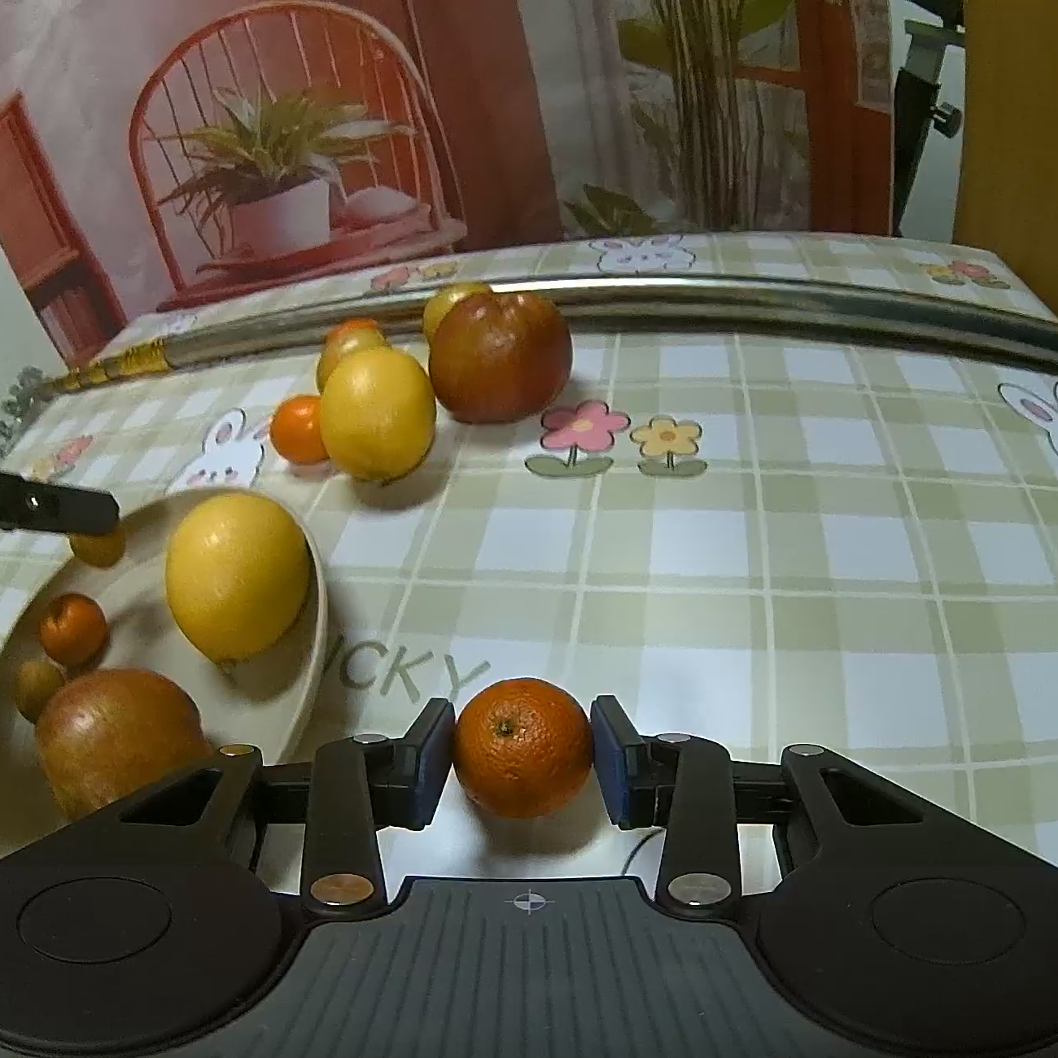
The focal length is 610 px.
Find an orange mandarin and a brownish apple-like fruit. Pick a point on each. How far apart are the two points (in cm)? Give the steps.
Orange mandarin: at (522, 758), depth: about 12.3 cm
Brownish apple-like fruit: at (113, 732), depth: about 14.4 cm
Difference across the image: about 12.0 cm
Depth difference = 14.4 - 12.3 = 2.1 cm
Straight-line distance = sqrt(difference across the image^2 + depth difference^2) = sqrt(12.0^2 + 2.1^2) = 12.2 cm
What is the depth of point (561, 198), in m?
0.619
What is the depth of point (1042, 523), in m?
0.197
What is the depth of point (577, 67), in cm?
48.7
